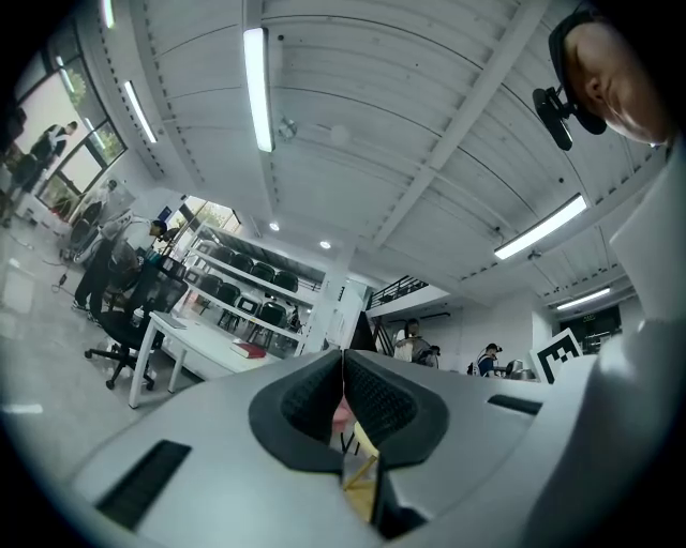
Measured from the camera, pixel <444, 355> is 407.3cm away.
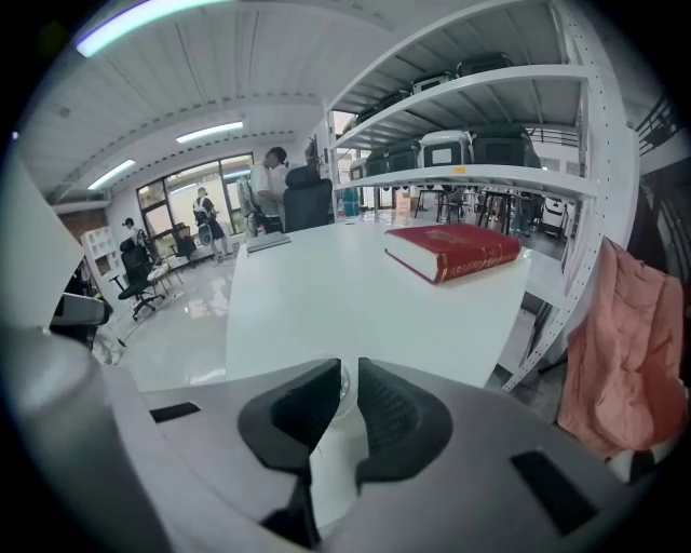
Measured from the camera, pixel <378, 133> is 114.6cm away.
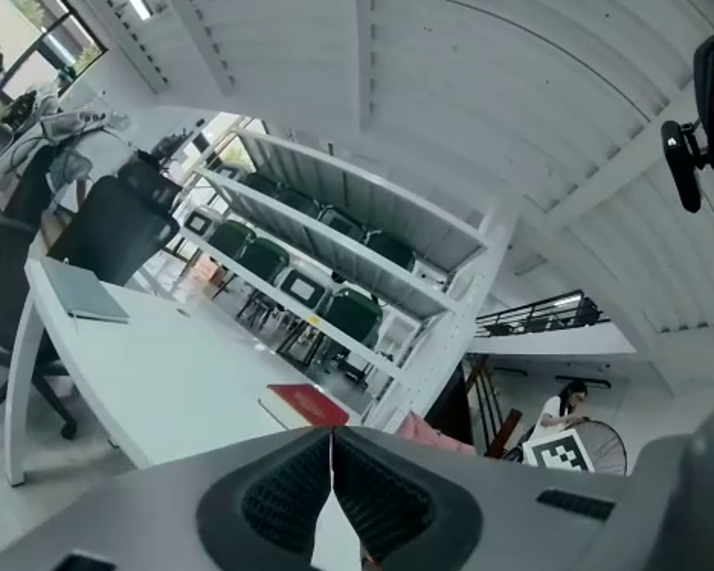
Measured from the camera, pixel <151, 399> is 25.0cm away.
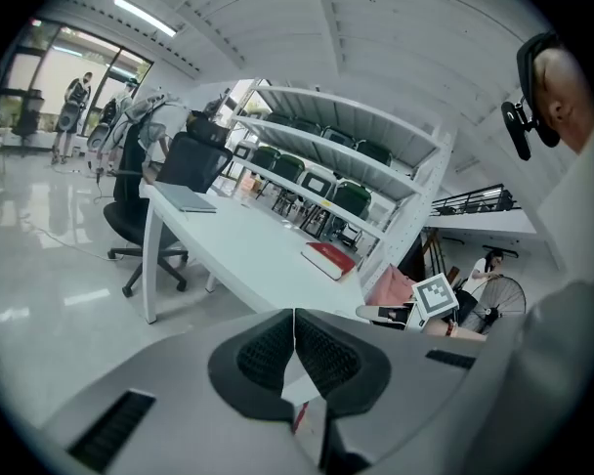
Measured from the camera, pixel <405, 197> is 118.6cm away.
